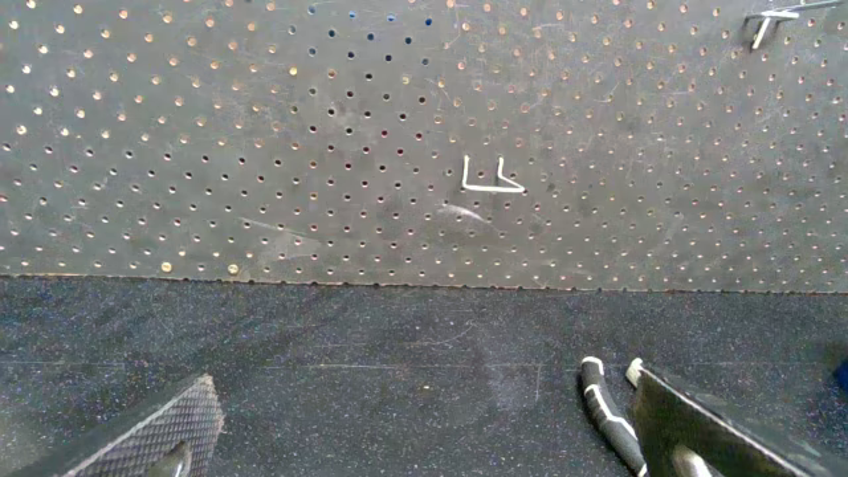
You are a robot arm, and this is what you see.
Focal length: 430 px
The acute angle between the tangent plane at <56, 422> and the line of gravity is 90°.
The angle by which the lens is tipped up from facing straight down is 59°.
